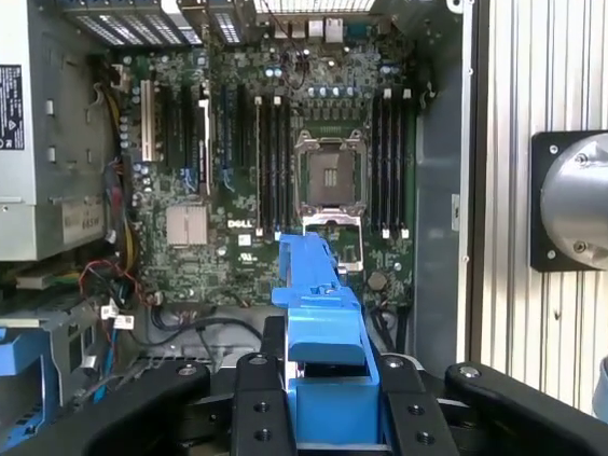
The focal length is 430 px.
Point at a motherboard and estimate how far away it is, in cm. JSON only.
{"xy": [259, 142], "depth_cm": 46.4}
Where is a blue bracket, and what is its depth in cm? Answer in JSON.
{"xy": [335, 410], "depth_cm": 10.4}
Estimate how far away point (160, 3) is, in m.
0.352
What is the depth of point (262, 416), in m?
0.089
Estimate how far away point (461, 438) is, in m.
0.107
